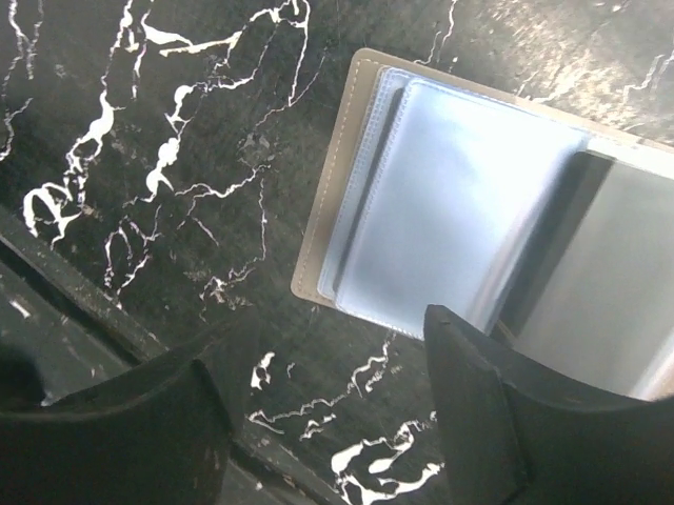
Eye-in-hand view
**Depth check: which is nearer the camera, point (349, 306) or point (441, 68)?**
Point (441, 68).

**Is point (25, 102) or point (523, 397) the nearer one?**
Point (523, 397).

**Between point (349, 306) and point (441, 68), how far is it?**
0.097 meters.

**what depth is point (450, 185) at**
0.164 meters.

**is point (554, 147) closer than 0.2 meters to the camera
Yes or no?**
Yes.

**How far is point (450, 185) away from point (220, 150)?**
0.097 meters.

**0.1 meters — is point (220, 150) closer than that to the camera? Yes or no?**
No.

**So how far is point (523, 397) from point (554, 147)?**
0.109 meters.

